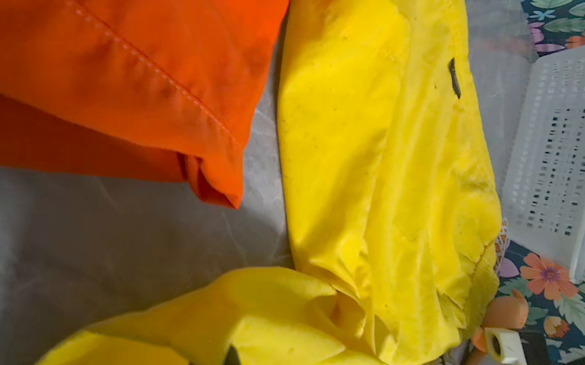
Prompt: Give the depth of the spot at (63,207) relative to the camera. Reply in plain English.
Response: Measured from the camera, the spot at (63,207) is 119 millimeters away.

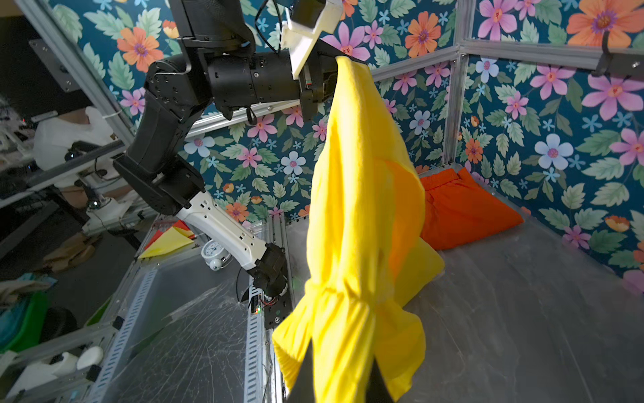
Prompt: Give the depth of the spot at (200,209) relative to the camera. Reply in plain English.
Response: Measured from the camera, the spot at (200,209) is 472 millimeters away.

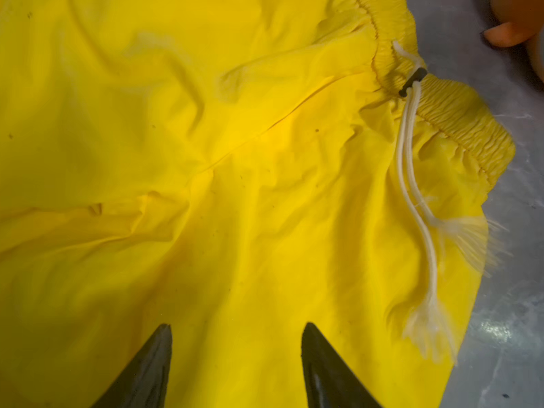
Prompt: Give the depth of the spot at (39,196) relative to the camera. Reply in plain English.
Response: Measured from the camera, the spot at (39,196) is 123 millimeters away.

